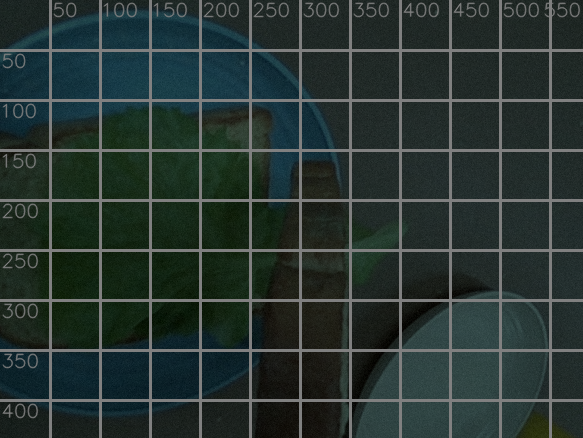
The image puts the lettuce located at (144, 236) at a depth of 22.6 cm.
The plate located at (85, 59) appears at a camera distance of 26.3 cm.
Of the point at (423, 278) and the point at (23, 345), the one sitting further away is the point at (423, 278).
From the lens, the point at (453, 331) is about 44.8 cm away.
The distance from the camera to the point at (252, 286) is 21.2 cm.
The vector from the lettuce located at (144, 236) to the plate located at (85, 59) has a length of 9.0 cm.
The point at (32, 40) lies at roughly 23.8 cm from the camera.
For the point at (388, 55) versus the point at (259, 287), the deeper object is the point at (388, 55).
